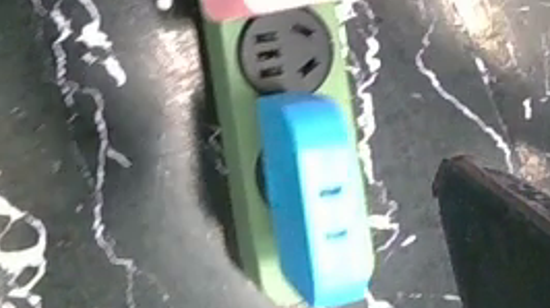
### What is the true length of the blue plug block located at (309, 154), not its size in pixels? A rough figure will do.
7 centimeters

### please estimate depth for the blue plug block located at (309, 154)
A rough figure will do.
24 centimeters

